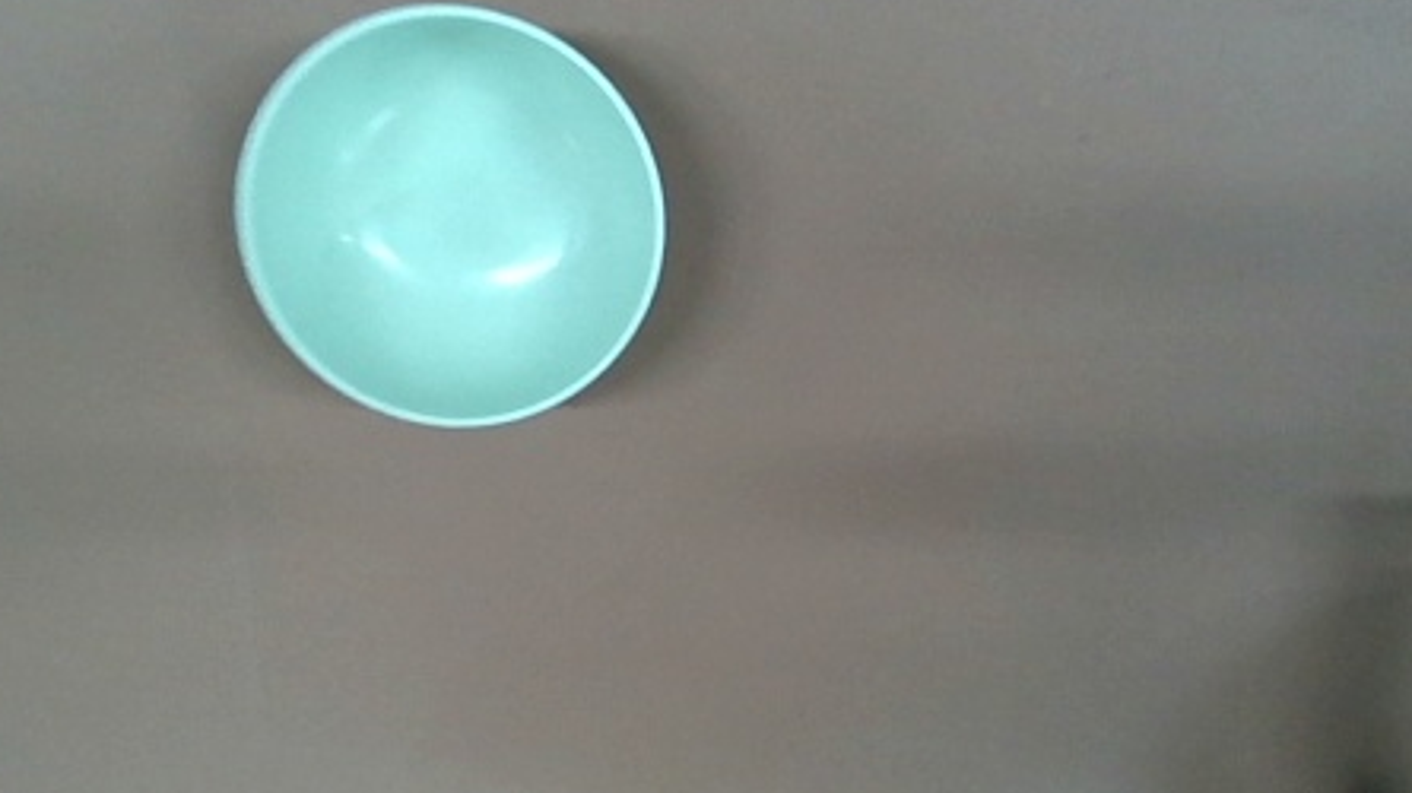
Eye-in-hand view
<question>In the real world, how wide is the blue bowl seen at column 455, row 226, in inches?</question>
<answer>5.6 in wide.</answer>
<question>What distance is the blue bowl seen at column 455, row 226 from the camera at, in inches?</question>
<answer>Approximately 17.4 in.</answer>
